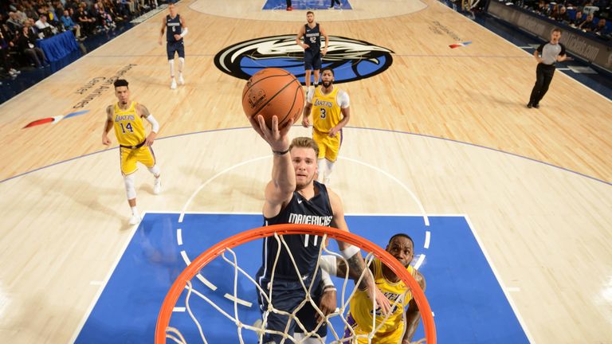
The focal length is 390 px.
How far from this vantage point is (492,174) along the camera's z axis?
251 inches

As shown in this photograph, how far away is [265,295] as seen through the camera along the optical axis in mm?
2947

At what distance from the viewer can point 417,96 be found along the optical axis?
9.48 meters

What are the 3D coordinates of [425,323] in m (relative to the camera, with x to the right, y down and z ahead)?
(0.74, 0.94, 2.38)

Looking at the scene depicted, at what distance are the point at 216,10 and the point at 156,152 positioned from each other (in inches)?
547

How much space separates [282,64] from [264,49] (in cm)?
178

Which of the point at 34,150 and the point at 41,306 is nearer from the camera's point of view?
the point at 41,306

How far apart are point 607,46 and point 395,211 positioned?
9.97 metres

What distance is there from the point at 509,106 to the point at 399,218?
17.7 ft

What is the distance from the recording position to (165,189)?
236 inches

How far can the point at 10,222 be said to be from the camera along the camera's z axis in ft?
17.5

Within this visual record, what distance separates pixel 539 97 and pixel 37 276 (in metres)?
9.86

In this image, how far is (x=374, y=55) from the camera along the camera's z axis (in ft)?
40.4

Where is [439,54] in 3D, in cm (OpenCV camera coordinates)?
(435, -383, 1256)

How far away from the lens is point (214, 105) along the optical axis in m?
8.85

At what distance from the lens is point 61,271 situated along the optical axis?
4582mm

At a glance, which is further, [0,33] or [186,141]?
[0,33]

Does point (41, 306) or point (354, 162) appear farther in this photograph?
point (354, 162)

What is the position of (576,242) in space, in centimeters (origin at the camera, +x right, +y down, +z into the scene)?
(354, 92, 504)

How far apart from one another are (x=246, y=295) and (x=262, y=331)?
5.44 feet

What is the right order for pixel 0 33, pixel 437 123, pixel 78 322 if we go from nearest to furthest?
pixel 78 322 < pixel 437 123 < pixel 0 33

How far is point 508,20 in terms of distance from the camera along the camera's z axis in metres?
16.9

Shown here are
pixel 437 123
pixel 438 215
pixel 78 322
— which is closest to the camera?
pixel 78 322
